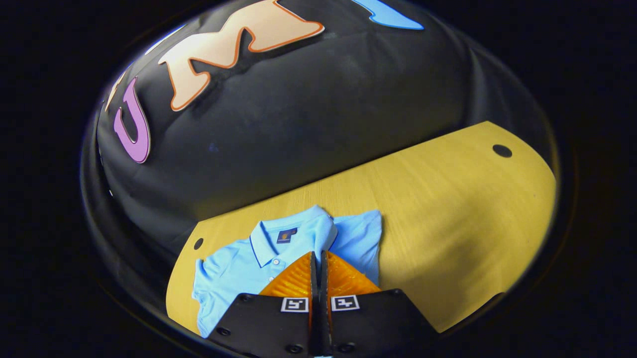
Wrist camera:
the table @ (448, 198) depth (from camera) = 0.175 meters.
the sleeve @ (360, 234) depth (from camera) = 0.190 meters.
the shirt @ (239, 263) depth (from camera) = 0.238 meters.
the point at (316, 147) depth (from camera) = 0.309 meters.
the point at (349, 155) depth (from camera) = 0.325 meters.
